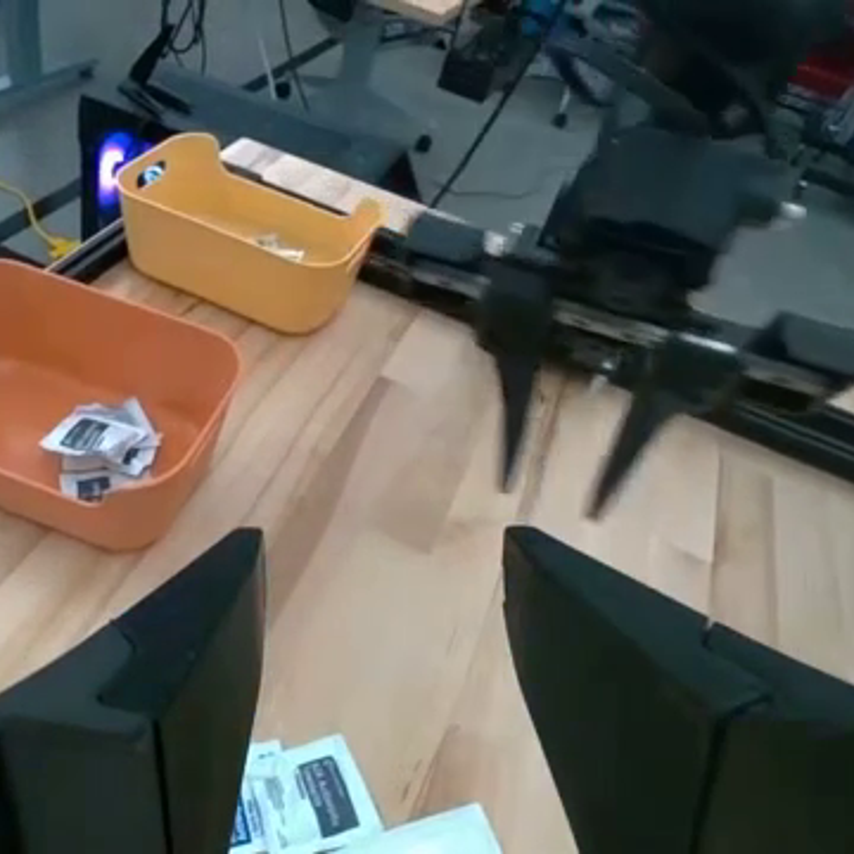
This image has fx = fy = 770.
How far forward along the tool axis does the orange bin at (100, 444) sit relative to the gripper's fingertips? Answer in a sentence. Answer: It's 35.4 cm.
Which side would I find the orange bin at (100, 444) on relative to my fingers, left or right? Answer in a sentence. Answer: I'm going with left.
